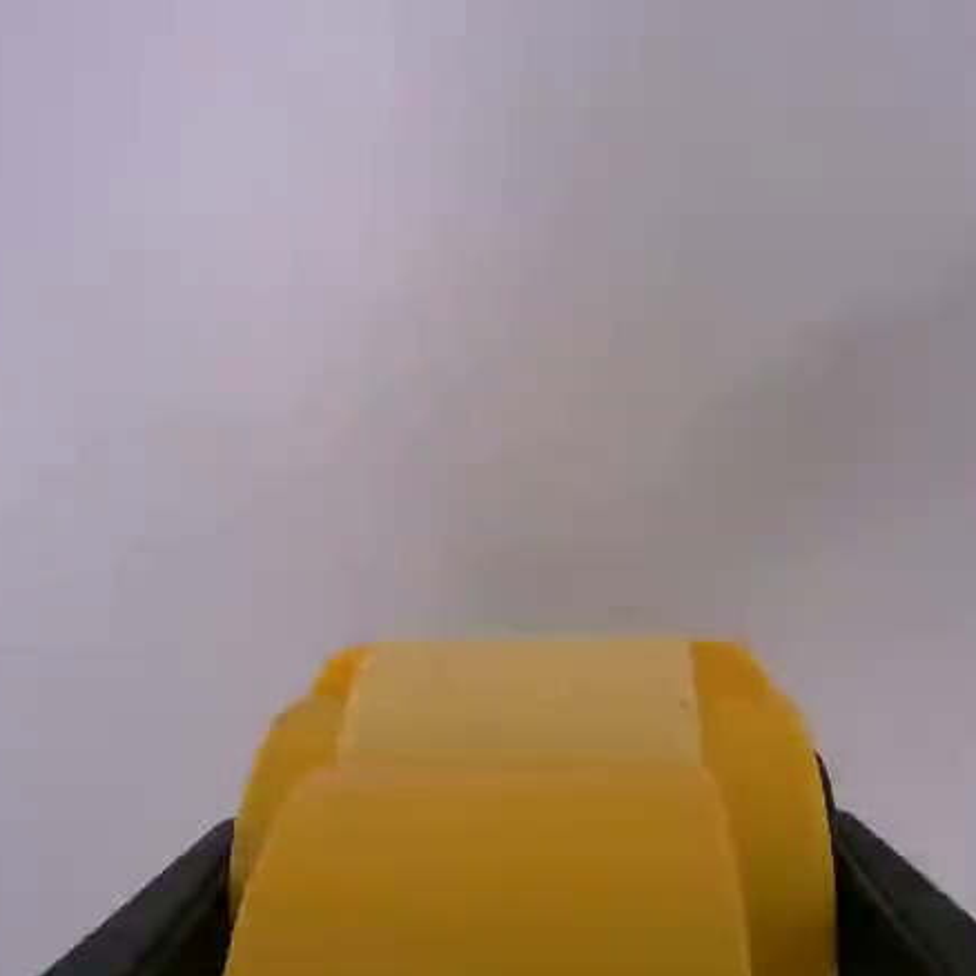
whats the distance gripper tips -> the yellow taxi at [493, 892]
1.5 inches
